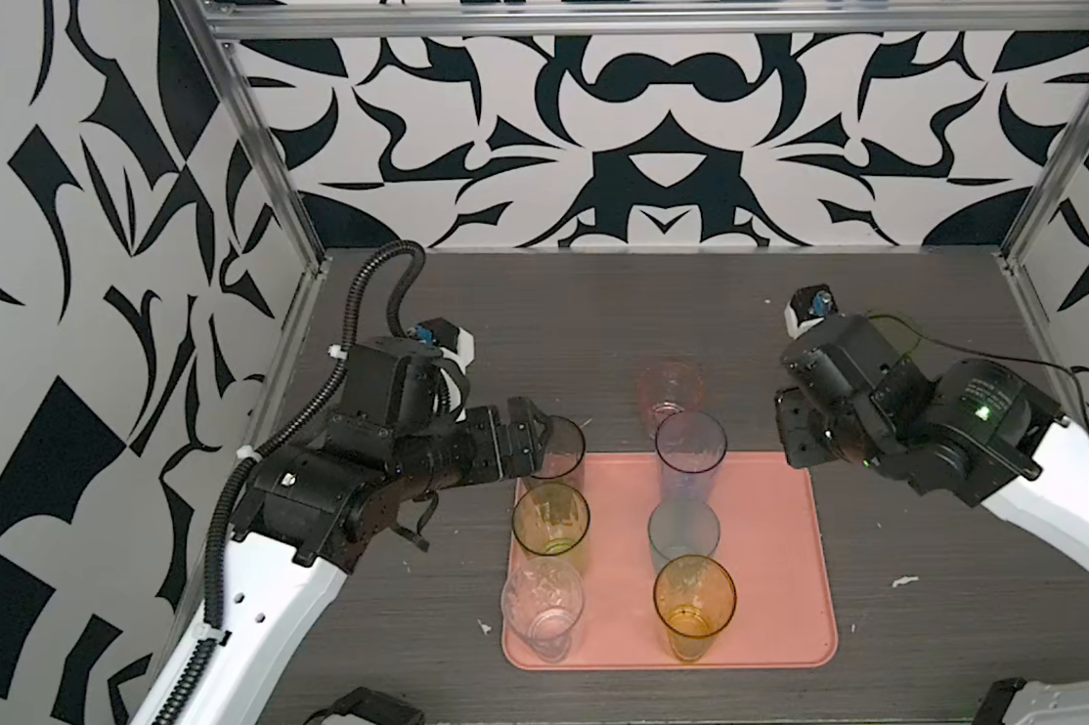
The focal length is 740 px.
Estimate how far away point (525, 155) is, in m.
1.143
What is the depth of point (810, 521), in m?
0.928
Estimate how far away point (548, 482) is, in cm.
82.5
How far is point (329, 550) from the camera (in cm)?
45.9
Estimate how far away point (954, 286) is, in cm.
122.8
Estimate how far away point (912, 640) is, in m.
0.845
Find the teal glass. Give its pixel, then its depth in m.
(676, 526), 0.850 m
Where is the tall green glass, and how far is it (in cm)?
(549, 519), 87.2 cm
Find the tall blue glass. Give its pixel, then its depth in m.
(688, 476), 0.862 m
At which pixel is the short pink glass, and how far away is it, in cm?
(668, 395), 103.7 cm
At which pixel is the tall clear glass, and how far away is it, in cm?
(544, 609), 85.0 cm
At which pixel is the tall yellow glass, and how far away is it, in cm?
(689, 607), 85.4 cm
